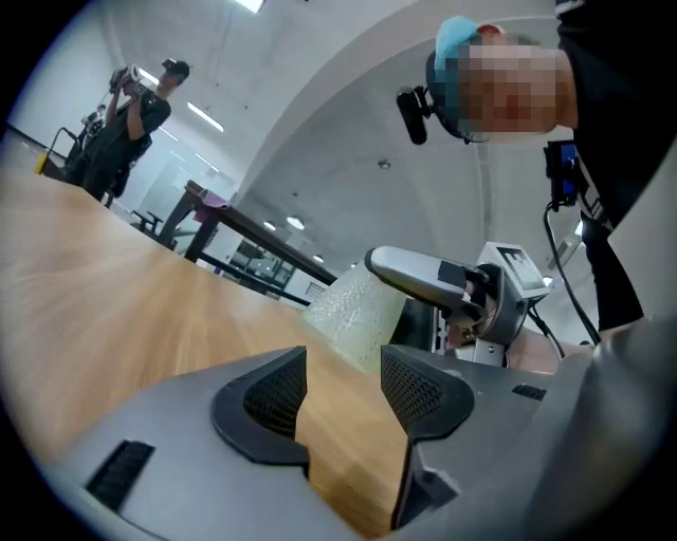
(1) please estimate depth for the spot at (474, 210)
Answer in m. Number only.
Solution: 2.52
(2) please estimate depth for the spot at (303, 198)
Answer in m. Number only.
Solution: 4.50
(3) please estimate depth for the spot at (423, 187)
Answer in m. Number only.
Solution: 2.71
